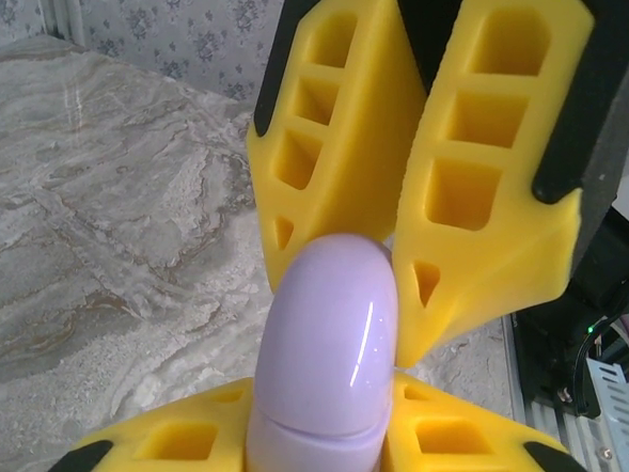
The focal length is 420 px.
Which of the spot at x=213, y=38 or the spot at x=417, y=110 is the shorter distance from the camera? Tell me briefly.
The spot at x=417, y=110 is the nearer one.
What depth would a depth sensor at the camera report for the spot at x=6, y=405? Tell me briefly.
About 263 mm.
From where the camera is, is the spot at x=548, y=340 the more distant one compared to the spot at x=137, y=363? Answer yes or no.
yes
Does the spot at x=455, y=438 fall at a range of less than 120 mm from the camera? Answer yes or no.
yes
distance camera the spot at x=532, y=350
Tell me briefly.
About 406 mm from the camera.
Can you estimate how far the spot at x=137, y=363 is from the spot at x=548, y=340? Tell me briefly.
roughly 373 mm
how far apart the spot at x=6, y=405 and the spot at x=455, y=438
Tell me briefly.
About 307 mm, straight-line.
